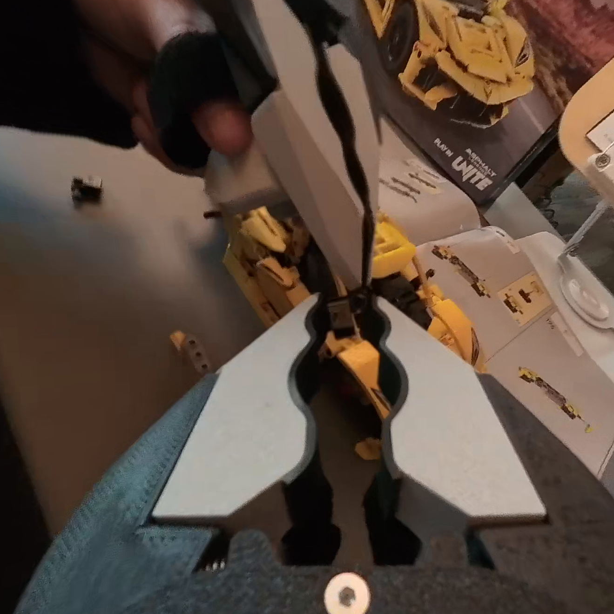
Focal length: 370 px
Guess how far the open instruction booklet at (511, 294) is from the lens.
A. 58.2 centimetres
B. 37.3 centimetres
B
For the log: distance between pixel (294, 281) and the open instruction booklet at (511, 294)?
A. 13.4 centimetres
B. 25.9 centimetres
B
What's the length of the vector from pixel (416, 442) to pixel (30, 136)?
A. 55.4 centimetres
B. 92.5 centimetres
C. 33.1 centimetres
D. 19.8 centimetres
C
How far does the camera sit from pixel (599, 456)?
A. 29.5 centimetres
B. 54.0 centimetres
A
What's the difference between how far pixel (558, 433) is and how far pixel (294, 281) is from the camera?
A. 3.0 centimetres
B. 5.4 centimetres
B
